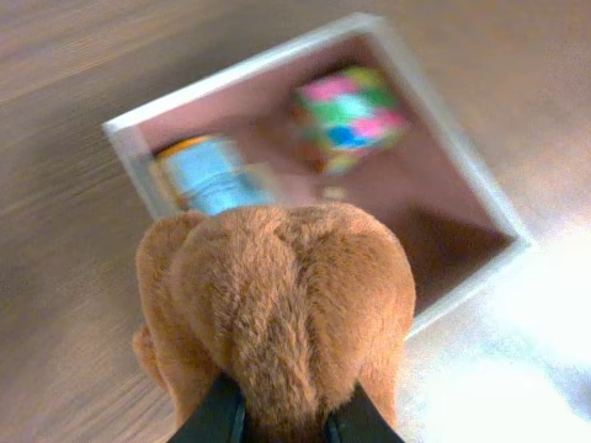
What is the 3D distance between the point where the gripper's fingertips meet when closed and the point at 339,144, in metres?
0.217

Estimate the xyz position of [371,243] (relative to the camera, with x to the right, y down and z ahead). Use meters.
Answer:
(0.017, 0.005, 0.089)

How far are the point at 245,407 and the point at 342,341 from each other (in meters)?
0.021

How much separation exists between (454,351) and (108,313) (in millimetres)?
271

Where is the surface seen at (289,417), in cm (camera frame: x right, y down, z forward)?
(-0.1, 3.4, 6.8)

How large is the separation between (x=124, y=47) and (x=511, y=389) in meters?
0.436

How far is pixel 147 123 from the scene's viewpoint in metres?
0.249

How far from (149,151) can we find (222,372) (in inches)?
9.38

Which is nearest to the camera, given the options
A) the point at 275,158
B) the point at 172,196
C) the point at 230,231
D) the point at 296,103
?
the point at 230,231

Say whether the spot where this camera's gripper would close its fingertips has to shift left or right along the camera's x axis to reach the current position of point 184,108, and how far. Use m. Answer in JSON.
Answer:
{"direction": "left", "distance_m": 0.070}

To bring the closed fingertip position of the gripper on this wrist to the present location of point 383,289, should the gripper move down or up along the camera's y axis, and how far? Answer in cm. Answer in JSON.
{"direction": "up", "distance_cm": 1.9}

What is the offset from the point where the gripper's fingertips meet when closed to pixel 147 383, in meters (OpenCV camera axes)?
(-0.103, 0.081, 0.186)

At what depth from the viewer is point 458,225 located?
1.016ft

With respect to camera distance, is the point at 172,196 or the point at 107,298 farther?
the point at 107,298

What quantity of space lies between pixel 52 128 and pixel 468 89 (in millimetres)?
379

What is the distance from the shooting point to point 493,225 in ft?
0.900

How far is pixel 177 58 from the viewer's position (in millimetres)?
353

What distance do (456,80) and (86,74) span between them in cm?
34.2

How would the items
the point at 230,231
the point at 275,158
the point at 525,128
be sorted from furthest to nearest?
the point at 525,128 → the point at 275,158 → the point at 230,231

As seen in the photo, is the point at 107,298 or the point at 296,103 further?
the point at 296,103

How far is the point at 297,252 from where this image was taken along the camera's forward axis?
84 mm

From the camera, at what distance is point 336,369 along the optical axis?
0.072m

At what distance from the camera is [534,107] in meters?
0.402

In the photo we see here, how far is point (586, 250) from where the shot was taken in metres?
0.369

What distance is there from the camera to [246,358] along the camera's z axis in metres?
0.072

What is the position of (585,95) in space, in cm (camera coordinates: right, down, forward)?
(30.2, -13.1, 41.7)

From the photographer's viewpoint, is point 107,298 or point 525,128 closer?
point 107,298
